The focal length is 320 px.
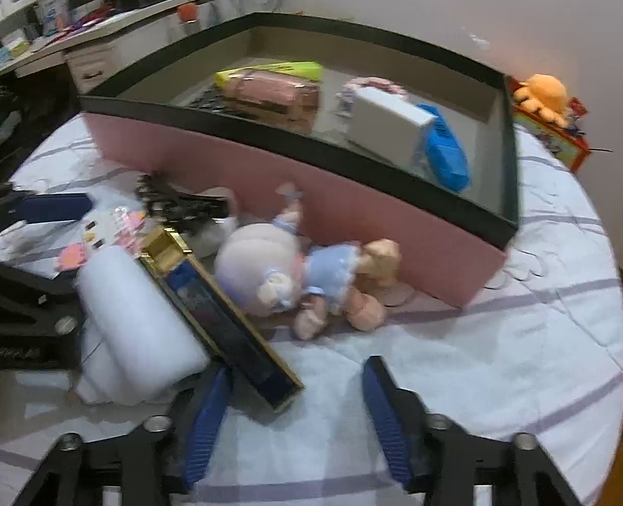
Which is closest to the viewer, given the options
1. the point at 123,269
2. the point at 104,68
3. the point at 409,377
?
the point at 123,269

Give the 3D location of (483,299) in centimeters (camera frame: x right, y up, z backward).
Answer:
(9.0, -2.3, -14.7)

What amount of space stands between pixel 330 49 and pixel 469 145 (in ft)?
0.59

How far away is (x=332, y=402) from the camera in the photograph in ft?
0.38

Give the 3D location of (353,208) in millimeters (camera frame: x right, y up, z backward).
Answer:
(18, 19, -134)

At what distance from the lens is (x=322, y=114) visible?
0.23 metres

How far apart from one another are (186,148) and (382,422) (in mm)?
158

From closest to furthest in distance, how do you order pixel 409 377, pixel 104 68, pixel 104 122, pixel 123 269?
pixel 123 269
pixel 409 377
pixel 104 122
pixel 104 68

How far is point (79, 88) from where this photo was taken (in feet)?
2.70

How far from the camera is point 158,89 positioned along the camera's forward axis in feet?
0.76

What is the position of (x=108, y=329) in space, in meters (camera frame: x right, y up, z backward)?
(-0.067, -0.024, -0.086)

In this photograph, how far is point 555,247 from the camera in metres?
0.17

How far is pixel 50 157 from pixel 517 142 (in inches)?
14.41

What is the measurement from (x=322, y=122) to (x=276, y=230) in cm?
13.3

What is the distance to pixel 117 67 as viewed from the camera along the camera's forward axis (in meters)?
0.74

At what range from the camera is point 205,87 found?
0.27m

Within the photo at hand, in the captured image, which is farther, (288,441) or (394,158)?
(394,158)

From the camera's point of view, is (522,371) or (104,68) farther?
(104,68)

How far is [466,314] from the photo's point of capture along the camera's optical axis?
0.464 feet

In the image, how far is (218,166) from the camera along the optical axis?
0.508ft

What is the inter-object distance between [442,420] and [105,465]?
0.09 m

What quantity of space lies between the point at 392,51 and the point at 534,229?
8.45 inches

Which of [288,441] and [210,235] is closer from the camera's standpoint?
[288,441]
